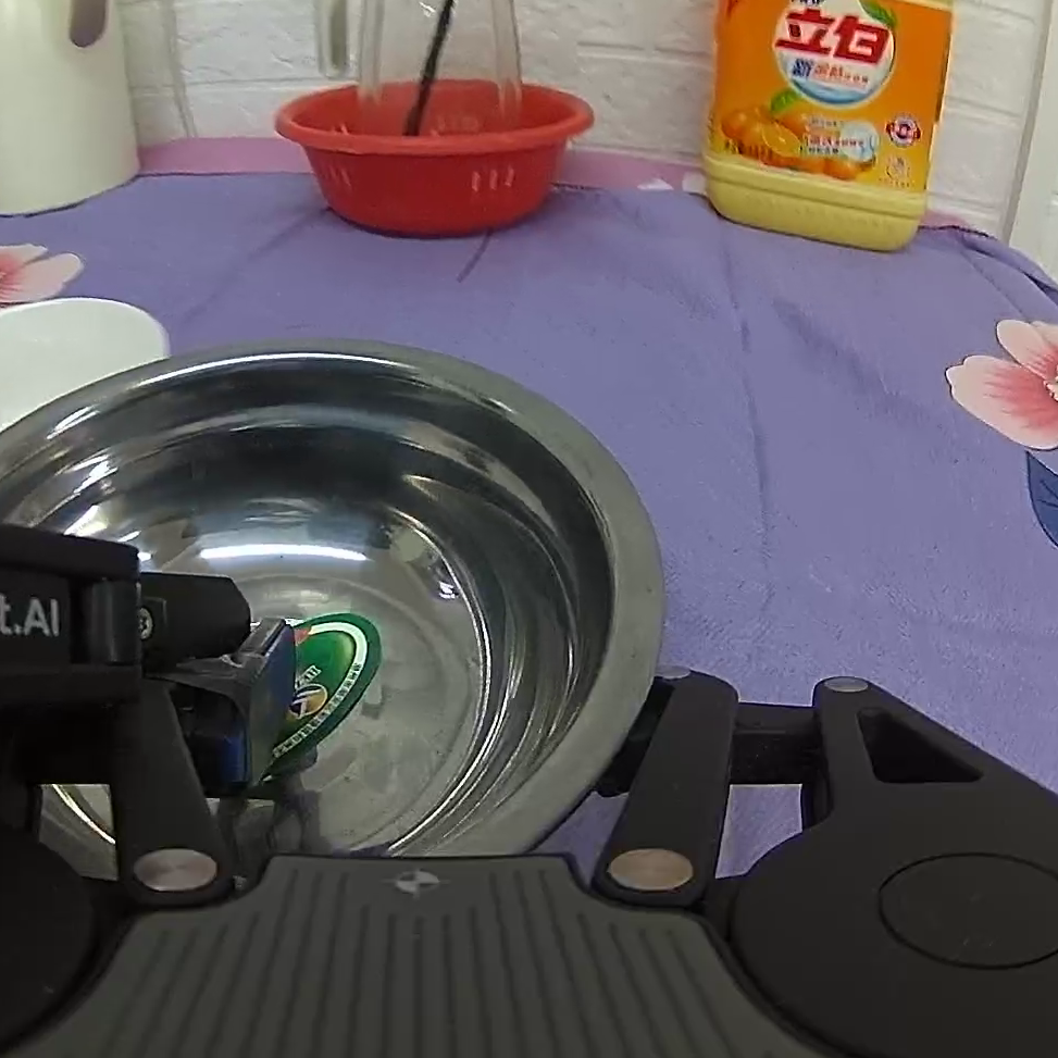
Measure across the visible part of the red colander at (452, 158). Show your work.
True size ≈ 13.6 cm
Edges: (308, 158), (560, 158)
Size in pixels = 560 − 308 = 252 px
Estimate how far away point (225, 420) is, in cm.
16.6
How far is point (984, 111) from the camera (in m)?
0.44
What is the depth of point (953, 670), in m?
0.18
